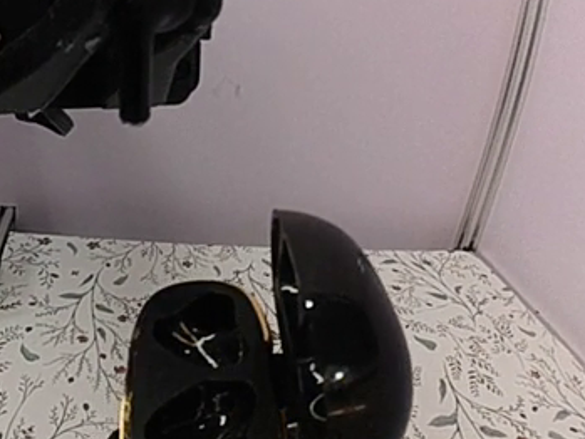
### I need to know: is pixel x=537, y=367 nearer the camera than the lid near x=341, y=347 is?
no

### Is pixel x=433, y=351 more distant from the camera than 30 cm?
yes

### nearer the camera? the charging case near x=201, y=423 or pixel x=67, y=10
The charging case near x=201, y=423 is the nearer one.

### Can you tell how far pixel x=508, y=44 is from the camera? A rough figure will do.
Roughly 84 cm.

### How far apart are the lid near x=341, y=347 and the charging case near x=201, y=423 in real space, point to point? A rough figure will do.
Approximately 2 cm.

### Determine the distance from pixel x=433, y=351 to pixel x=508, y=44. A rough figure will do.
The distance is about 50 cm.

